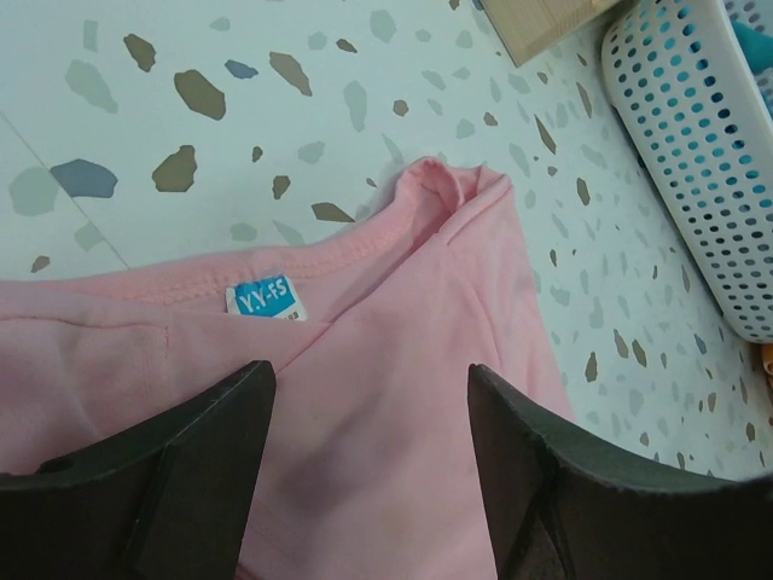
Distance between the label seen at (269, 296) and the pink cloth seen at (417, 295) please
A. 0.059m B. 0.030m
A.
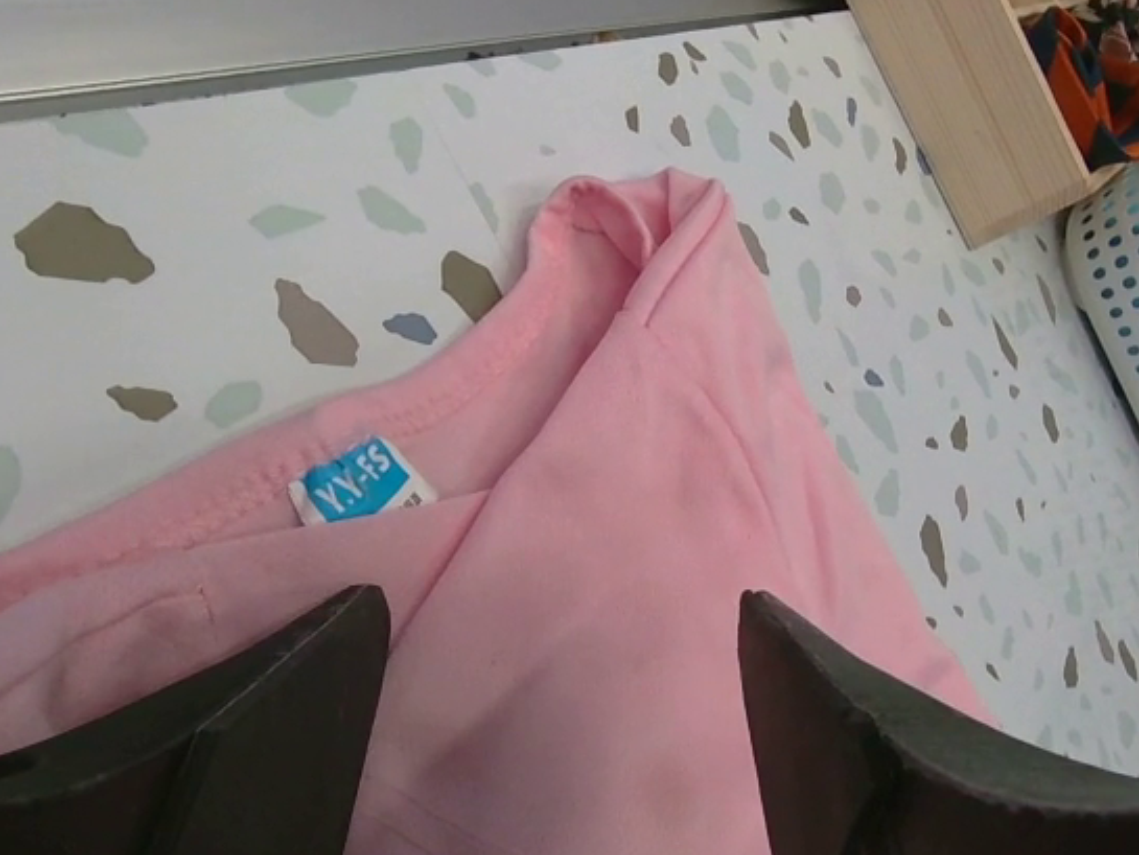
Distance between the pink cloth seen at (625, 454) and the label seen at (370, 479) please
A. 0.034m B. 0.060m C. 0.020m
B.
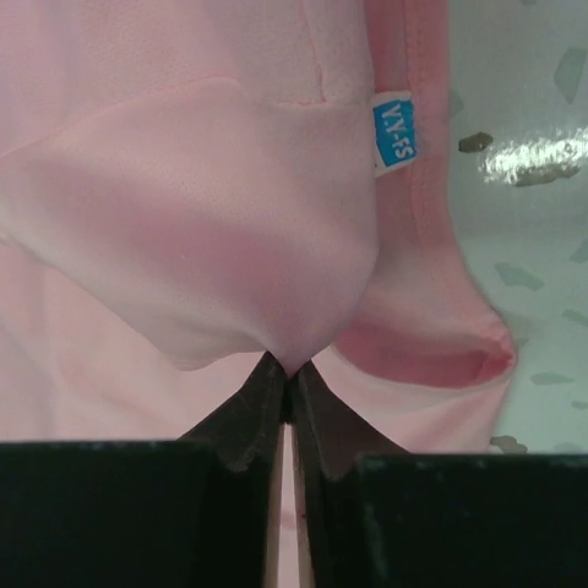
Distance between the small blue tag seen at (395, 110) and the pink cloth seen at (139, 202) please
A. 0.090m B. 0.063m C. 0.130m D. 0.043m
A.
